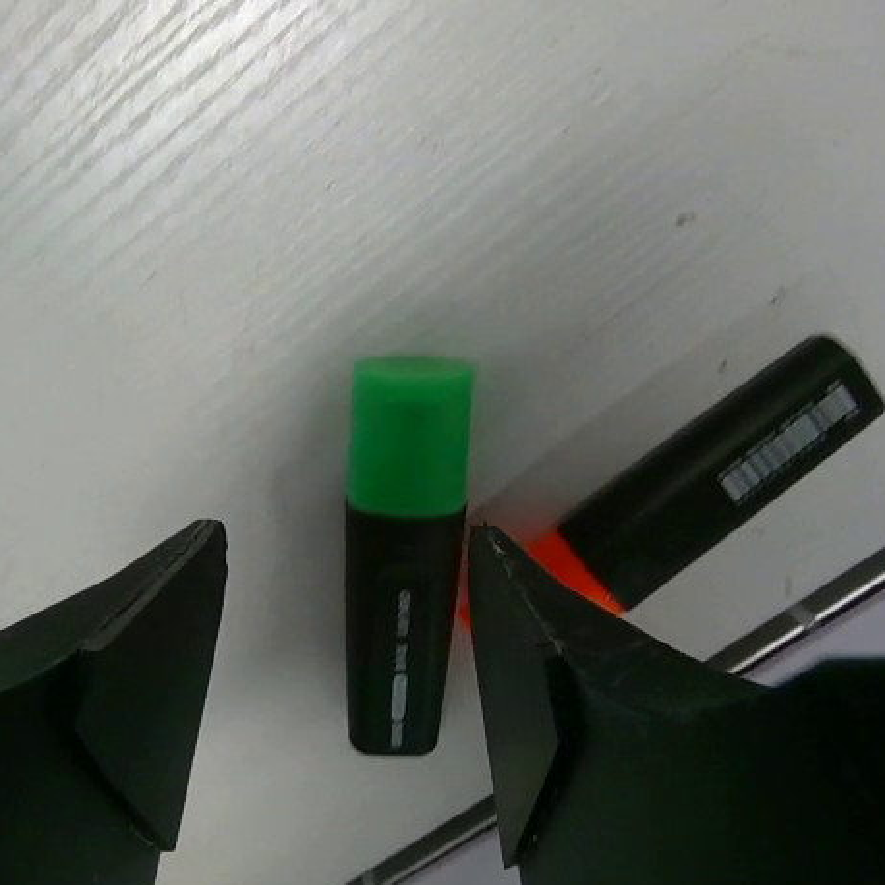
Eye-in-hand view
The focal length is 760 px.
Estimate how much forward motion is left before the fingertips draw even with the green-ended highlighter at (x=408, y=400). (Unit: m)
0.027 m
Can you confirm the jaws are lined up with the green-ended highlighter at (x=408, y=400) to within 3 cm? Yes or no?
yes
